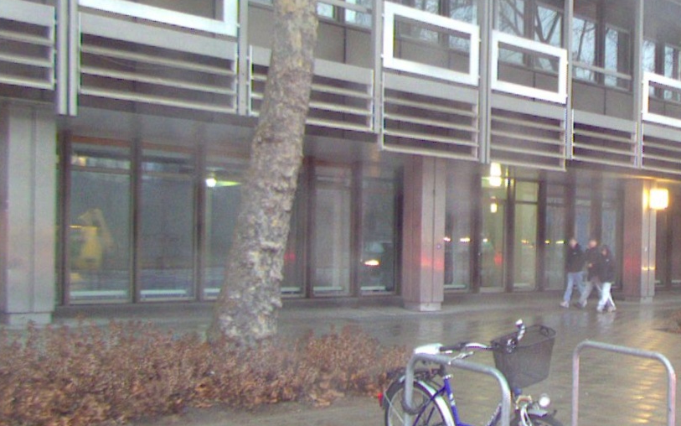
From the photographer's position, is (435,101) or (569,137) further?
(569,137)

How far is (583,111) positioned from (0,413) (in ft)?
45.4

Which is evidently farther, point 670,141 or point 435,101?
point 670,141

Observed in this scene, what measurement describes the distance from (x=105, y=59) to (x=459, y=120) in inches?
241

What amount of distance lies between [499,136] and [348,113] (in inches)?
152

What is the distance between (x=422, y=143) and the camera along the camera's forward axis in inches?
644

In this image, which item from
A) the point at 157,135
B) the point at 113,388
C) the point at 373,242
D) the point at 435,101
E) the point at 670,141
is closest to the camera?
the point at 113,388

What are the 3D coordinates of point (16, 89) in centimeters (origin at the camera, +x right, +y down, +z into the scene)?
(-435, -160, 1250)

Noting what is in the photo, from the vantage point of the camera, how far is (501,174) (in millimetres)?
21943

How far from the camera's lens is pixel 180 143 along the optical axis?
17.2 metres

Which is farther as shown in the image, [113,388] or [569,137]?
[569,137]

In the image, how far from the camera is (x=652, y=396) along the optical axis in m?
8.03

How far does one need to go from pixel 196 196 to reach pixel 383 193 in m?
7.49

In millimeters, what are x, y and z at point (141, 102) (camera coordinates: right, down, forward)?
(-2932, -1586, 13421)

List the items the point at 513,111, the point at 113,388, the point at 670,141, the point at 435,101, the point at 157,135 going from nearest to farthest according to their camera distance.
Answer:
the point at 113,388, the point at 435,101, the point at 157,135, the point at 513,111, the point at 670,141

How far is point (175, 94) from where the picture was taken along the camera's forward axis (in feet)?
44.9

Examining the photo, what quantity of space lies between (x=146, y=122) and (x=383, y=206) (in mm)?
9988

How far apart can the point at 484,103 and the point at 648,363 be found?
685 cm

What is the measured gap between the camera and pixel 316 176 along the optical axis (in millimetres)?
20456

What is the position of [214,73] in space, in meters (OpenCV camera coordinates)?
(-1.96, -2.14, 14.11)

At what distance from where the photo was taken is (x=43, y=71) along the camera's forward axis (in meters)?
12.5

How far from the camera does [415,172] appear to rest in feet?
56.4

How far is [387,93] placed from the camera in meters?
14.8
